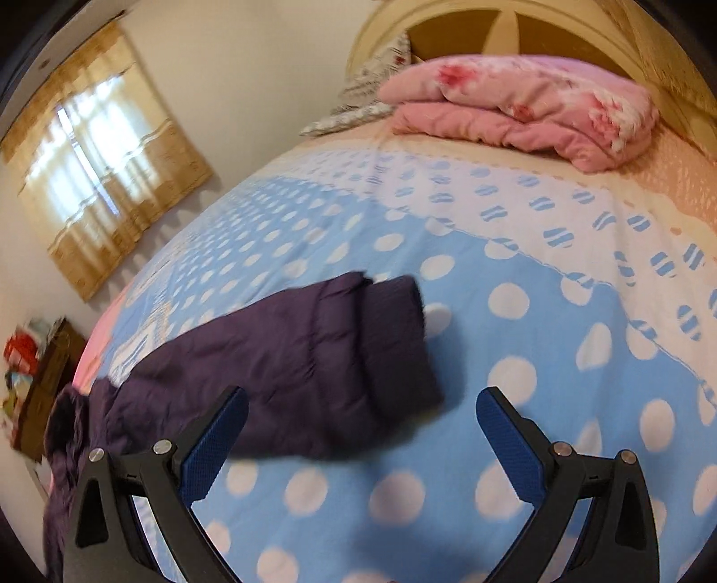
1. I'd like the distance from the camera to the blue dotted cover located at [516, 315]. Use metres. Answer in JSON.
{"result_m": 0.167}
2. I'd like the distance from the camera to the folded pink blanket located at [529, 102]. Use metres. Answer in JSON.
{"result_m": 0.265}
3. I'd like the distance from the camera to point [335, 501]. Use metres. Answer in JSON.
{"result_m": 0.132}
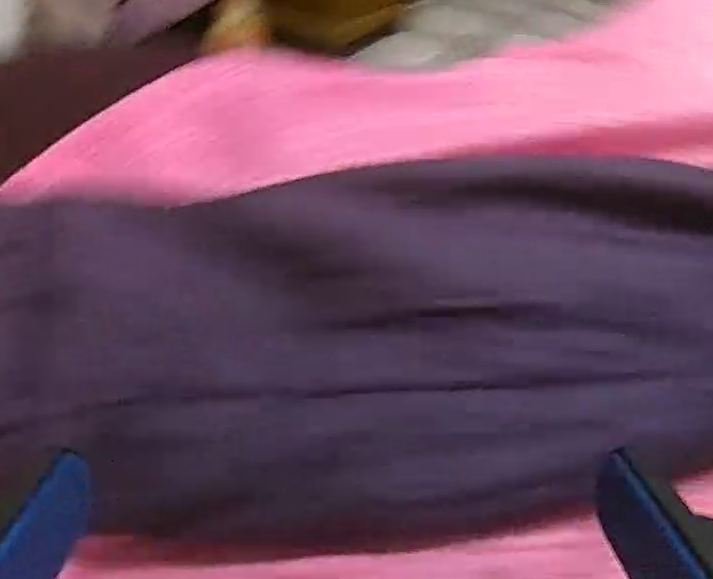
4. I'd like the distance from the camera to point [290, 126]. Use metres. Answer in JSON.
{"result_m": 0.243}
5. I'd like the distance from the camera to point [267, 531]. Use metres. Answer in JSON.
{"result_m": 0.131}
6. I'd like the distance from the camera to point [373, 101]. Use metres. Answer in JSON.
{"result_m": 0.257}
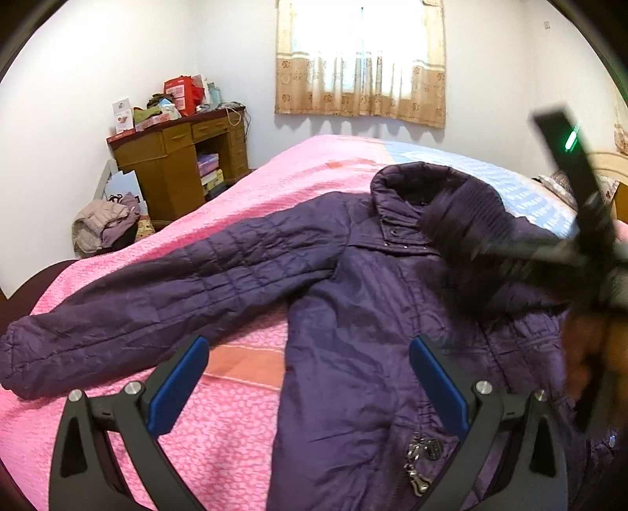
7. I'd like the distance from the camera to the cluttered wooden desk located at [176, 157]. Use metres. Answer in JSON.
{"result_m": 1.190}
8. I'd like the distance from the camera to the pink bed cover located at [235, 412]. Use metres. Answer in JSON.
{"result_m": 0.139}
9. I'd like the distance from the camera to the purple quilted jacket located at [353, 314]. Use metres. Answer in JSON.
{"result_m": 0.185}
